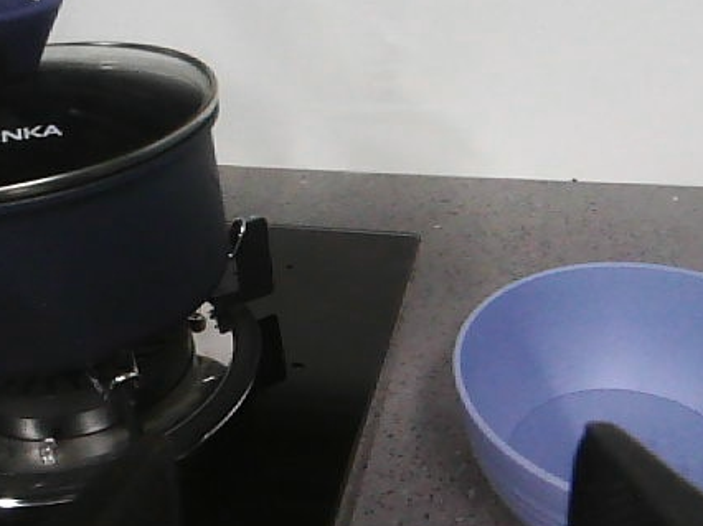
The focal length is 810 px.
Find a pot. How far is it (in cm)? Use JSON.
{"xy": [37, 221], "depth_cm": 29.1}
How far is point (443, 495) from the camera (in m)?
0.35
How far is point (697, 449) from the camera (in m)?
0.35
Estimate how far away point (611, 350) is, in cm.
38.3
